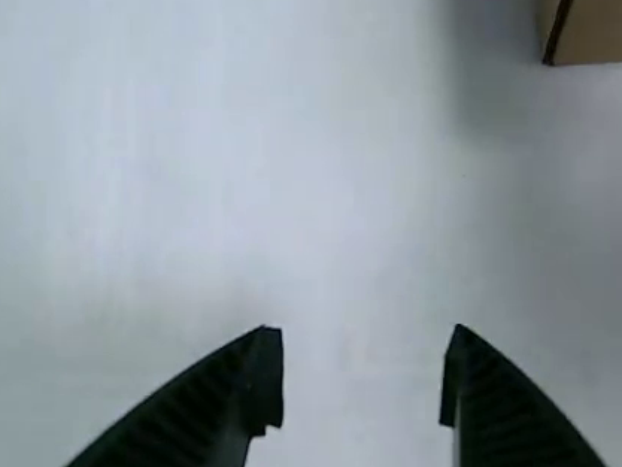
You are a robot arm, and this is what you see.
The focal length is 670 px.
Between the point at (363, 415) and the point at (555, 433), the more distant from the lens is the point at (363, 415).
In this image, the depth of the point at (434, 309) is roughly 19.8 cm.
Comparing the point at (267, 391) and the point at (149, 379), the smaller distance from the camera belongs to the point at (267, 391).
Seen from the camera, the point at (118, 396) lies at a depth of 20.3 cm.
